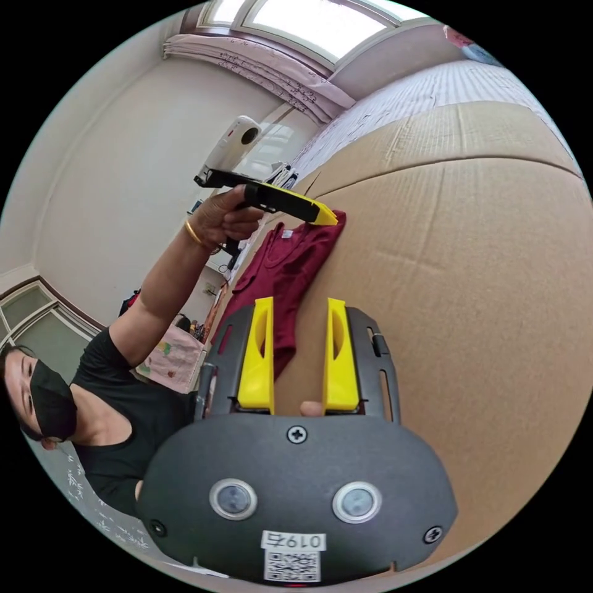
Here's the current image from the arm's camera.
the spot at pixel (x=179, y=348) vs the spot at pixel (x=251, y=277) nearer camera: The spot at pixel (x=251, y=277)
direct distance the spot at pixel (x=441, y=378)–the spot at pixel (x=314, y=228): 1.001 m
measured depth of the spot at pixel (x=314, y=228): 1.010 m
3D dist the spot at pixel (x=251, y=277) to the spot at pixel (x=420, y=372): 1.582 m
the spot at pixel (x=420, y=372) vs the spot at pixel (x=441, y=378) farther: The spot at pixel (x=420, y=372)
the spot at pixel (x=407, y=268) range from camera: 0.442 m
